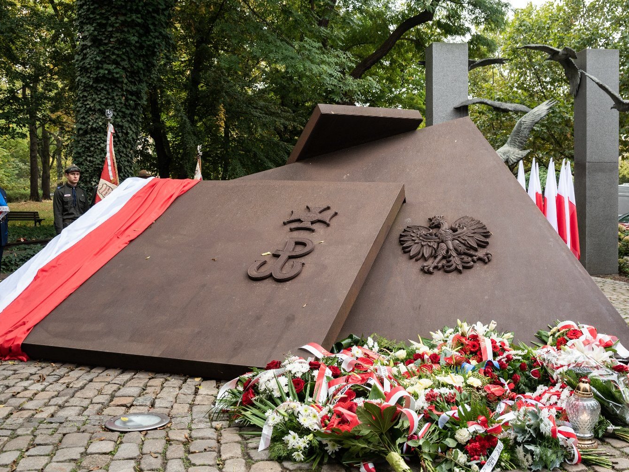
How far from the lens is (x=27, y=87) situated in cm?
1561

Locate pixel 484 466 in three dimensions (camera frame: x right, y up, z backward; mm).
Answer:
(736, -993, -2594)

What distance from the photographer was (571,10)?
75.4 feet

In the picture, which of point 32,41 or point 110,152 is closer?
point 110,152

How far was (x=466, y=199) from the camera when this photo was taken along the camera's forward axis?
5.10 m

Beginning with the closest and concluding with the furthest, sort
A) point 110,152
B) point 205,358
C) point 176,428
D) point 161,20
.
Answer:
point 176,428
point 205,358
point 110,152
point 161,20

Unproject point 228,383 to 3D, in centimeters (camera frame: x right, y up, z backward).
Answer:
(-49, -84, -346)

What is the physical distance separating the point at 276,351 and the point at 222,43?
1448 centimetres

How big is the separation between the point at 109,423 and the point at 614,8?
22191 mm

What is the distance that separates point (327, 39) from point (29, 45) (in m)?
7.66

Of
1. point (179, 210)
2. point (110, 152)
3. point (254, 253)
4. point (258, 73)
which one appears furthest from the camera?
point (258, 73)

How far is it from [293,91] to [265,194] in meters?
11.4

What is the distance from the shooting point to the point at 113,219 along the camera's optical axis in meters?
5.87

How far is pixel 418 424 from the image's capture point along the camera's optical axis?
2.77 m

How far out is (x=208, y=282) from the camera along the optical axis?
4.52 meters

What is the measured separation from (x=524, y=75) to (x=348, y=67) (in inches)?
272

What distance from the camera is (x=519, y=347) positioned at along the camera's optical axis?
144 inches

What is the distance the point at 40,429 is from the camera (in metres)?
3.14

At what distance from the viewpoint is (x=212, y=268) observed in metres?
4.69

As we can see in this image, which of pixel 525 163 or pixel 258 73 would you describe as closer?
pixel 258 73

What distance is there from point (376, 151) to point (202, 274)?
233 centimetres

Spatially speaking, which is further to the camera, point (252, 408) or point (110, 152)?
point (110, 152)

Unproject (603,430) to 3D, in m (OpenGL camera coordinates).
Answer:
(1.46, -0.98, -3.02)
